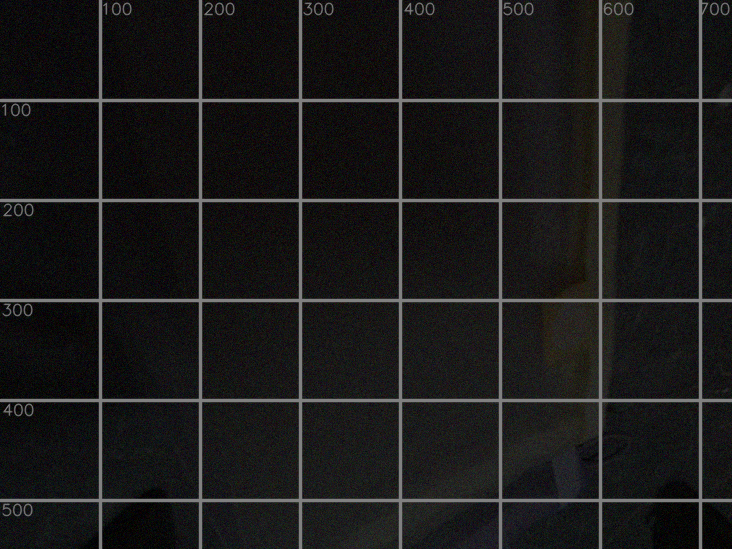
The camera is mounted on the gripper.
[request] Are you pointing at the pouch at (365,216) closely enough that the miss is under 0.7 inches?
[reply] No.
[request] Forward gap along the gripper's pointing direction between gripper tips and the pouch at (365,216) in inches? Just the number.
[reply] 2.0
